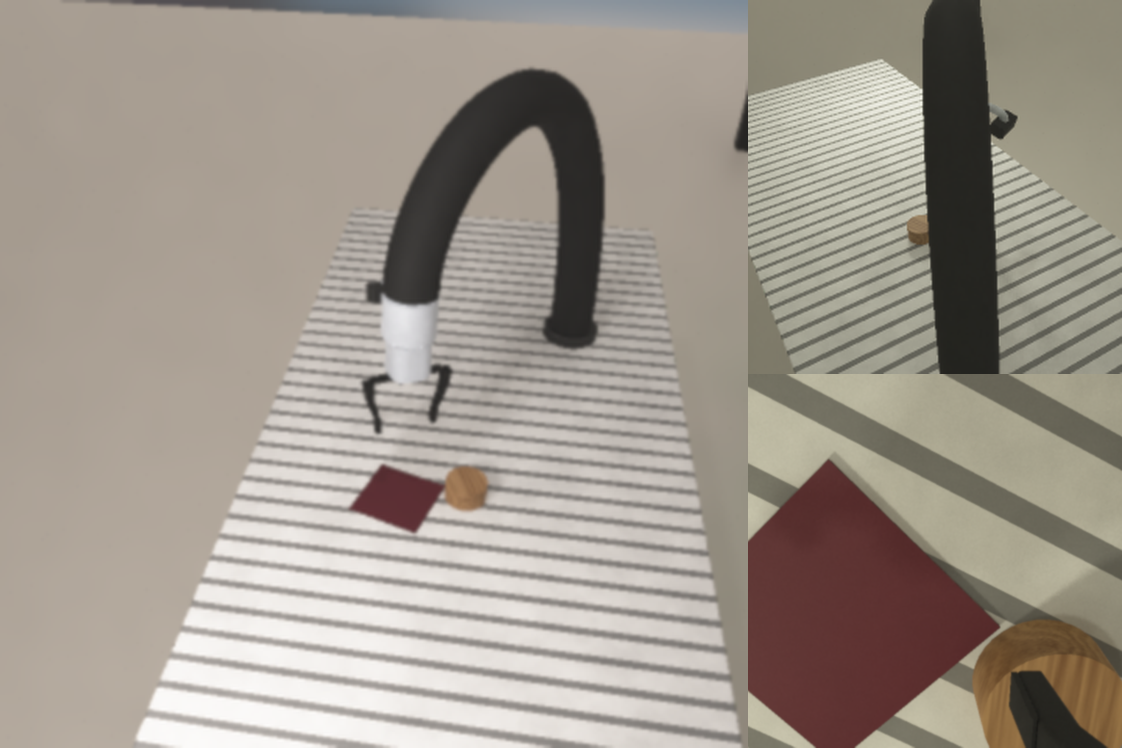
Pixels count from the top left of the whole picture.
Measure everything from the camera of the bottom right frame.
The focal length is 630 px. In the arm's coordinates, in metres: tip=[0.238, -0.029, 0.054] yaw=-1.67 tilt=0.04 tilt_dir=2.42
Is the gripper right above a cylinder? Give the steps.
Cylinder: pixel (1065, 671)
Where the gripper would land: (877, 560)
Error right in the image ≈ 0.069 m
Error up in the image ≈ -0.035 m
Image right, in the arm's axes = (cos(yaw), sin(yaw)) = (cos(-1.67), sin(-1.67)) = (-0.099, -0.995)
Image up, in the arm's axes = (-sin(yaw), cos(yaw)) = (0.995, -0.099)
Move = error right × image right + error up × image up = 0.069 × (-0.099, -0.995) + (-0.035) × (0.995, -0.099) = (-0.042, -0.065) m
Goal = tip + move = (0.238, -0.029) + (-0.042, -0.065) = (0.196, -0.094) m
Distance to move = √((-0.042)² + (-0.065)²) = 0.077 m
Lined up (within 0.02 m)? 0.077 ≥ 0.02, so no
